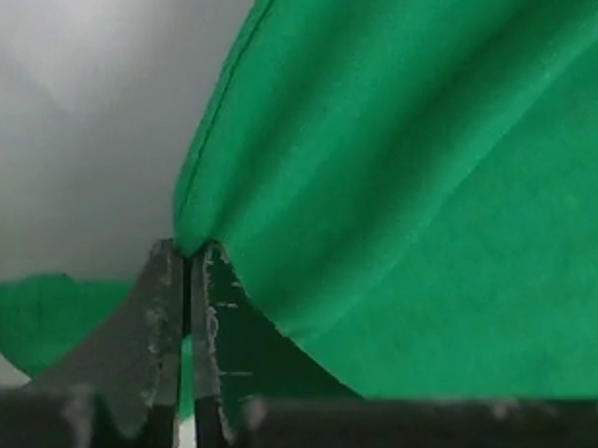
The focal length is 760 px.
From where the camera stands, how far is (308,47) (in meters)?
0.142

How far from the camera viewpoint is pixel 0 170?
0.170m

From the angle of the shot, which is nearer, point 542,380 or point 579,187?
point 579,187

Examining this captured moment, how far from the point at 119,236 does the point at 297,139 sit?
0.188ft

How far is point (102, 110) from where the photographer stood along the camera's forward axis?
16.4 cm

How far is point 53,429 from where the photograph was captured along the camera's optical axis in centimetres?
3.3

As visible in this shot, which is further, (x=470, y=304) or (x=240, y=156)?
(x=470, y=304)

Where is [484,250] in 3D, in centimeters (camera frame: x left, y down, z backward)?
(-4.1, 0.5, -17.8)

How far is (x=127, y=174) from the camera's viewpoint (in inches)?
6.78

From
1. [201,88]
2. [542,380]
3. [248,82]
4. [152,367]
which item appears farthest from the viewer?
[542,380]

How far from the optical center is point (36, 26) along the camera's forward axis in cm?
15.3

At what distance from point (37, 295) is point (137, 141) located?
4.2cm

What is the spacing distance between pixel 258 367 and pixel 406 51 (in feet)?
0.267

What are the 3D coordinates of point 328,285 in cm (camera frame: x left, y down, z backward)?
(-0.6, 1.3, -17.0)

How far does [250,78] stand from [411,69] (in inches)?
1.27

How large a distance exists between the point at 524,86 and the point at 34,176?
0.109 meters

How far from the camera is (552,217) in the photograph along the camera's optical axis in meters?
0.176

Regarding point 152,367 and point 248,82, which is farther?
point 248,82

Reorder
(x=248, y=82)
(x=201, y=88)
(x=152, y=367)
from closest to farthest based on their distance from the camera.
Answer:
1. (x=152, y=367)
2. (x=248, y=82)
3. (x=201, y=88)

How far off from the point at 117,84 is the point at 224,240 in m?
0.042

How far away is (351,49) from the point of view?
0.142 meters

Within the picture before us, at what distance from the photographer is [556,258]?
182mm

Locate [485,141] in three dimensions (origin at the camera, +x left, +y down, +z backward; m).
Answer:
(-0.037, -0.017, -0.157)
